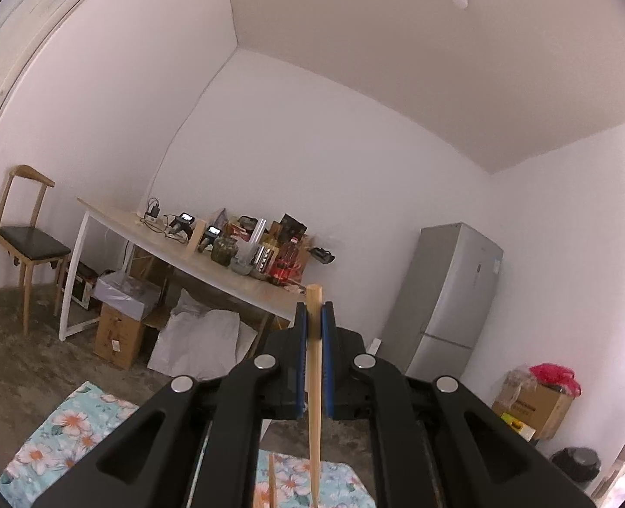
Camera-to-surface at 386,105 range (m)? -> 2.40
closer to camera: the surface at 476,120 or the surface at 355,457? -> surface at 355,457
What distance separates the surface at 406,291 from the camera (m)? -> 2.24
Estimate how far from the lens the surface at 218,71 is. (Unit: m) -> 2.24
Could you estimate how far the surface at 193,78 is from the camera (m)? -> 1.93
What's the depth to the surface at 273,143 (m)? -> 2.26
